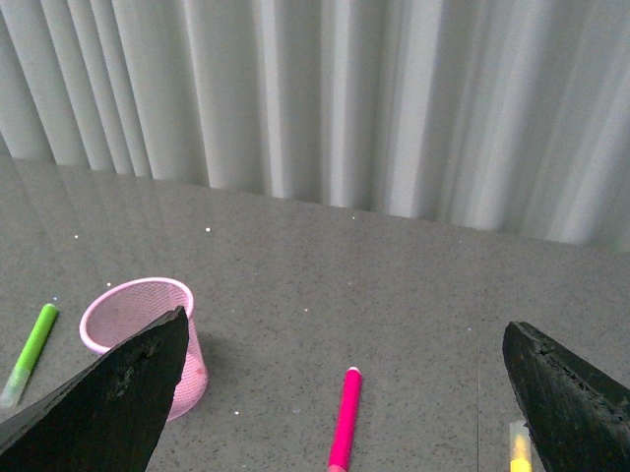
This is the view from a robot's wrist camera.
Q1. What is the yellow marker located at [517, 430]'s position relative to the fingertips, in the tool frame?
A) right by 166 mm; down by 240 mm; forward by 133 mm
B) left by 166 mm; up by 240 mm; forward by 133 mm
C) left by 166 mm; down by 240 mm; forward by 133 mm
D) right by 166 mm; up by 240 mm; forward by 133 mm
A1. A

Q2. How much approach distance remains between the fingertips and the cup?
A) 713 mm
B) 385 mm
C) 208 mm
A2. C

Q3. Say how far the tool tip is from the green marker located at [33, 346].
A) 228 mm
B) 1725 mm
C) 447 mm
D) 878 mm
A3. C

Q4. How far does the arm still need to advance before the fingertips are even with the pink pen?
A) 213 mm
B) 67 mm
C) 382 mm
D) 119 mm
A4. D

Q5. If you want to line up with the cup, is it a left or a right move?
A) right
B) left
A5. B

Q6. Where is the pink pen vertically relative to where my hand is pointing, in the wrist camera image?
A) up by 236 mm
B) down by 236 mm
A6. B

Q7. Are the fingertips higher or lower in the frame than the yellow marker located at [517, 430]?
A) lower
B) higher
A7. B

